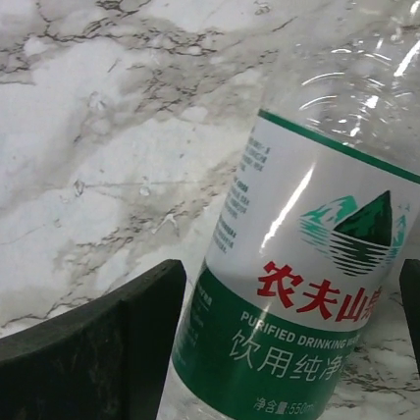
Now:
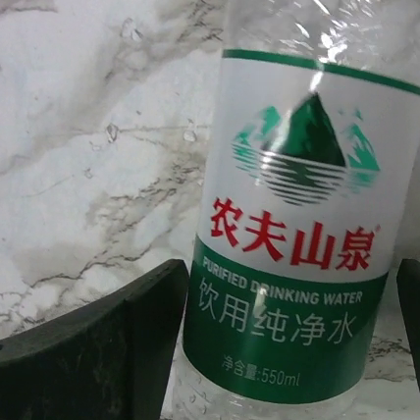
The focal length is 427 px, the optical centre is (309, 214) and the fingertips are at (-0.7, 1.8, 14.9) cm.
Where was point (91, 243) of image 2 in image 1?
[58, 286]
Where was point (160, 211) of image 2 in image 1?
[119, 257]
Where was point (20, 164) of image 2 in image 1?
out of view
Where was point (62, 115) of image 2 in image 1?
[36, 172]
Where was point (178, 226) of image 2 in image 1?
[134, 270]
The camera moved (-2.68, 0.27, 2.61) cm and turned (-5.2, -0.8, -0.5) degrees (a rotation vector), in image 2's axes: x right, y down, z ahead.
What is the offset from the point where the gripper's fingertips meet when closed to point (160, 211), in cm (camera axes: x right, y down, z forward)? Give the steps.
Match in image 1: (119, 257)
Lens distortion: small
With the camera's turn undone = (119, 257) rotated by (5.2, 0.8, 0.5) degrees = (127, 216)
Shift in x = 127 - 160 = -33 px
Pixels from centre = 127 - 309 = -182 px
Depth = (focal length · move right - pixels from centre · move ahead) / shift = (427 · (-2.68) - (-182) · 2.61) / (-33) = (-1144.36 - (-475.02)) / (-33) = -669.34 / (-33) = 20.3 cm
Right of the camera = (x - centre x) · depth / focal length = (160 - 309) · 20.3 / 427 = -7.1 cm
Down from the camera = (y - centre y) · depth / focal length = (211 - 214) · 20.3 / 427 = -0.1 cm
Offset = (right, down, depth) - fingertips = (-7.1, -0.1, 20.3) - (-0.7, 1.8, 14.9) = (-6.4, -1.9, 5.4) cm
Between the fingers? no
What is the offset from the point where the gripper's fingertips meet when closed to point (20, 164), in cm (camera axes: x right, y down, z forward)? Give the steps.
Match in image 1: out of view, so can't triangulate
Estimated depth ≈ 21.5 cm
Right of the camera ≈ -14.8 cm
Down from the camera ≈ -2.6 cm
Offset = (right, down, depth) - fingertips = (-14.8, -2.6, 21.5) - (-0.7, 1.8, 14.9) = (-14.1, -4.4, 6.6) cm
Between the fingers? no
